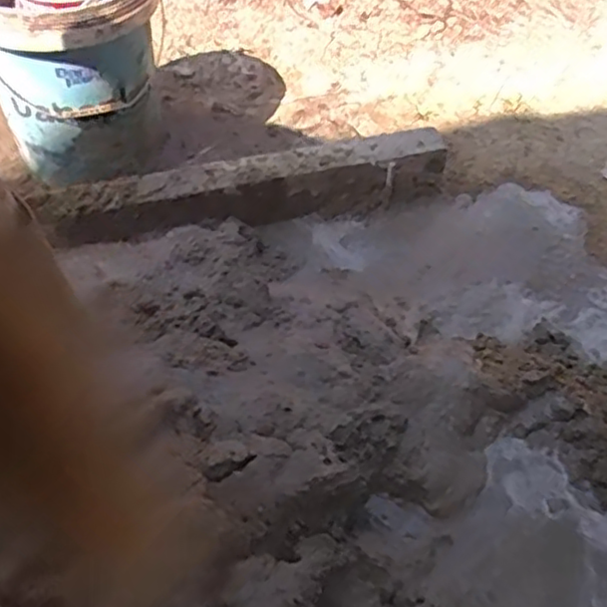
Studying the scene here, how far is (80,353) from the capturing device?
2.827ft

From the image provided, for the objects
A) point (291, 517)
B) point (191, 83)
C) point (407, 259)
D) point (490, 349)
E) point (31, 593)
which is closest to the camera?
point (31, 593)

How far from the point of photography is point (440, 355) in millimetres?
998

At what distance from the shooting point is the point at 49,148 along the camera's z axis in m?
1.22

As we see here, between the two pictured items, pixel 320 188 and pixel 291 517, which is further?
pixel 320 188

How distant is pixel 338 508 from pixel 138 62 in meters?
0.82

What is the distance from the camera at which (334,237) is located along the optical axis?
4.059ft

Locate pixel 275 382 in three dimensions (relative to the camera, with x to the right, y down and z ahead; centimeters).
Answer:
(-3.6, 10.3, 90.8)

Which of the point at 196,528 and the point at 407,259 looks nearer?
the point at 196,528

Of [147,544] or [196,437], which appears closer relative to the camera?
[147,544]

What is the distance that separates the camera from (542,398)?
951 millimetres

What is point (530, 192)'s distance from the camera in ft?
4.36

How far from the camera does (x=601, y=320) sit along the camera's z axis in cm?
115.8

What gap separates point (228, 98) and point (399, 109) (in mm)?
371

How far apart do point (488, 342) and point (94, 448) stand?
61.4 cm

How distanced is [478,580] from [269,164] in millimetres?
735

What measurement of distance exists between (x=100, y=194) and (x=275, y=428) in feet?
1.77

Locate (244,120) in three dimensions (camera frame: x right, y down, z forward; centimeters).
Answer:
(-12.3, -38.6, 145.3)

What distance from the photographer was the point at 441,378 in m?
0.95

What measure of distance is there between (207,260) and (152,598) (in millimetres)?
545

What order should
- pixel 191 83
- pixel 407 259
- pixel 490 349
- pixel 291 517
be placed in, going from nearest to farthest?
pixel 291 517 → pixel 490 349 → pixel 407 259 → pixel 191 83

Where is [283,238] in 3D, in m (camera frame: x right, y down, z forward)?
(-0.035, -0.116, 1.229)

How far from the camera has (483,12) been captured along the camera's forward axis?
171.0 centimetres
